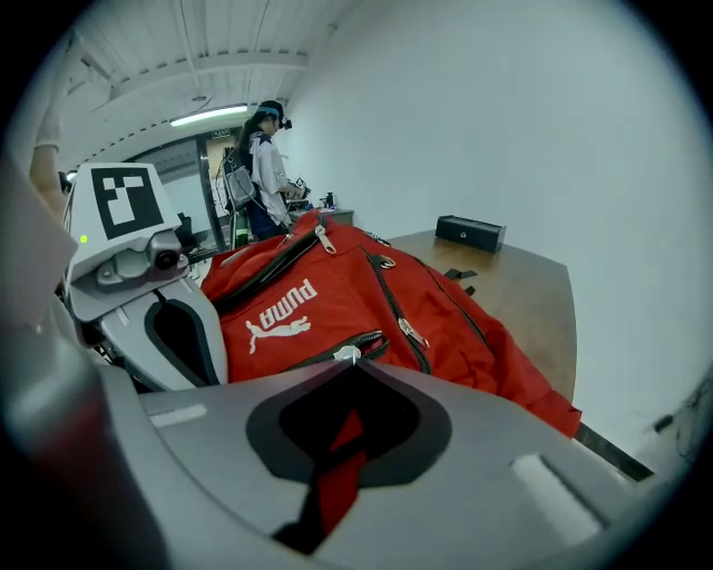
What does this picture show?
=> A red Puma bag lies on a wooden table in front of grey gripper parts, with a person standing in the background of a white-walled room.
Tell me the distance from the viewpoint to pixel column 375, row 247. I need it in cm.
=> 23 centimeters
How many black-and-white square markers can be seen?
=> There is one black-and-white square marker.
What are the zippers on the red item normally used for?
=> They are used to open and close its compartments.
